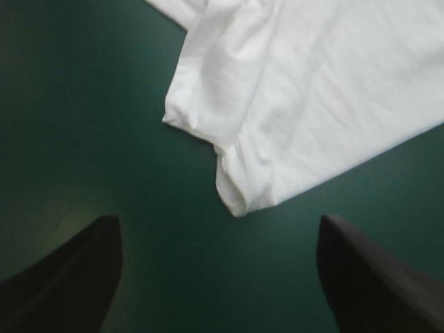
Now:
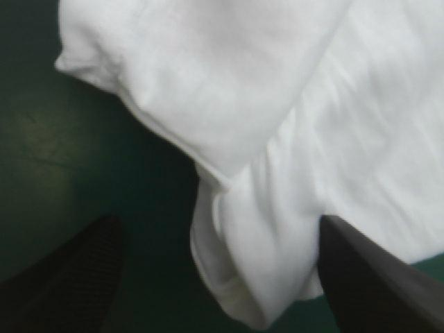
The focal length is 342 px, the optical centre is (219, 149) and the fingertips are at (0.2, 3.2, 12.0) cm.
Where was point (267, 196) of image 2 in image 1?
[242, 156]
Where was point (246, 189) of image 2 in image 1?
[234, 152]
